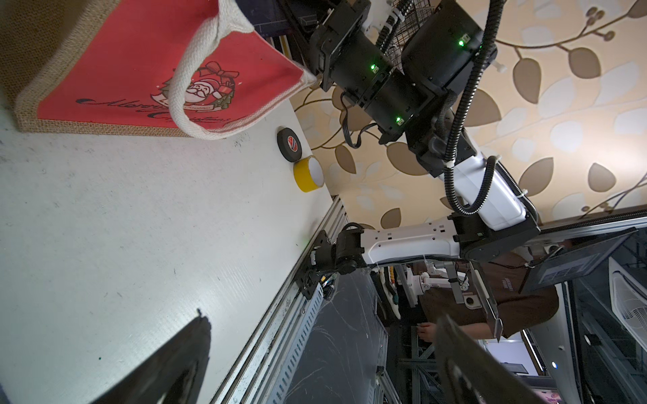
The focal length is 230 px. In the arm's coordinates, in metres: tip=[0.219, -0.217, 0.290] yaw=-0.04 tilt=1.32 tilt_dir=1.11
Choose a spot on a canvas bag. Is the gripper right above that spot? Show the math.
Canvas bag: pixel (93, 58)
Spot straight below the gripper: (78, 353)
Offset right in the picture ≈ -0.117 m (measured parallel to the ground, though from here the point appears right of the landing spot)
Offset up in the picture ≈ 0.183 m
Picture right, in the arm's axes = (cos(yaw), sin(yaw)) = (cos(-0.04), sin(-0.04)) = (0.999, -0.040)
Picture up, in the arm's axes = (-sin(yaw), cos(yaw)) = (0.040, 0.999)
Move = offset right × picture right + offset up × picture up = -0.117 × (0.999, -0.040) + 0.183 × (0.040, 0.999) = (-0.110, 0.187) m
Goal = tip + move = (0.219, -0.217) + (-0.110, 0.187) = (0.109, -0.030) m
Distance to move = √((-0.110)² + 0.187²) = 0.217 m
Lined up (within 0.02 m)? 0.217 ≥ 0.02, so no
